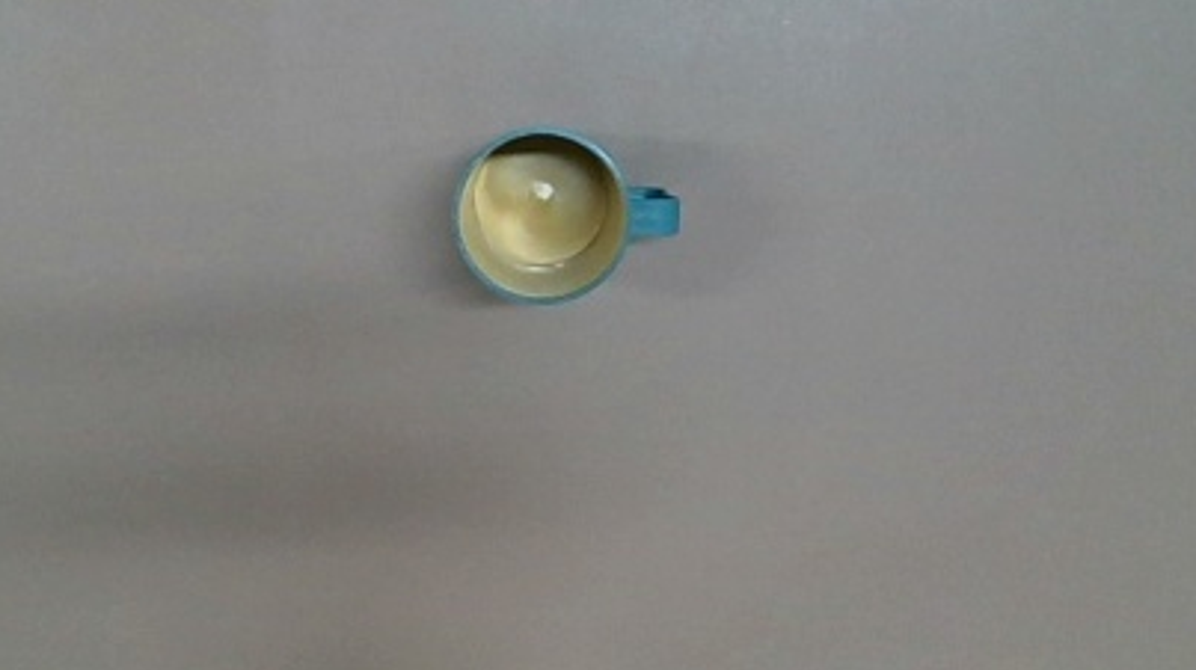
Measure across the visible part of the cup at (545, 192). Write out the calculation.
True span ≈ 9.3 cm
Edges: (507, 133), (603, 280)
Span in pixels = √((603 − 507)² + (280 − 133)²) = 176 px
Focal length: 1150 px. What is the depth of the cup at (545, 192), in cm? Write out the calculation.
Depth = focal length × true span / span in pixels = 1150 × 9.3 / 176 = 60.8 cm
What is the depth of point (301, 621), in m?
0.677
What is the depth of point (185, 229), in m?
0.628
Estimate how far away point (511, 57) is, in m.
0.602
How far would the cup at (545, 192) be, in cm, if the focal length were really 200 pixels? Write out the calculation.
Depth = focal length × true span / span in pixels = 200 × 9.3 / 176 = 10.6 cm
